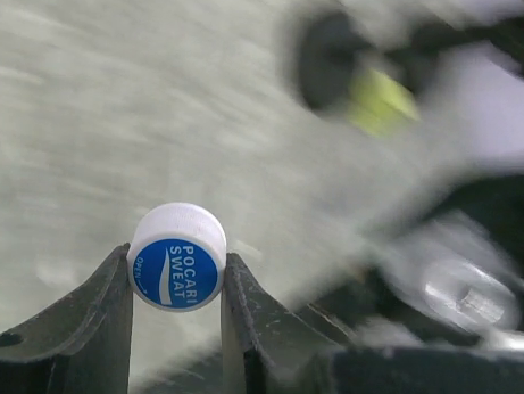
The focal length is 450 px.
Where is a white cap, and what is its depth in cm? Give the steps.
Pixel: (177, 252)
Edges: (127, 257), (225, 257)
Apparent size = 225 - 127 = 98 px
Actual size ≈ 2.8 cm
Depth = focal length * actual size / apparent size = 450 * 2.8 / 98 = 12.9 cm
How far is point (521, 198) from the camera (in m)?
0.25
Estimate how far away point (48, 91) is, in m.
0.30
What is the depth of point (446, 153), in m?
0.59
